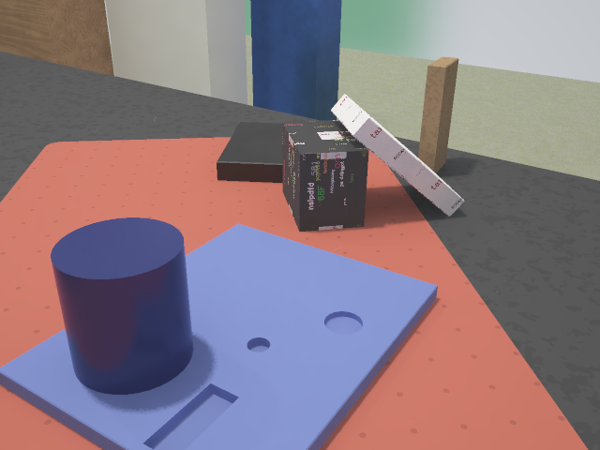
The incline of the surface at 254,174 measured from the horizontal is 90 degrees.
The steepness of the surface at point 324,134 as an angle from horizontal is 0 degrees.
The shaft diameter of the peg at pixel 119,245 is 0.052 m.
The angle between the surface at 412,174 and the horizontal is 90 degrees.
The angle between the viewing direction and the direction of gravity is 63 degrees.
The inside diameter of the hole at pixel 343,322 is 0.019 m.
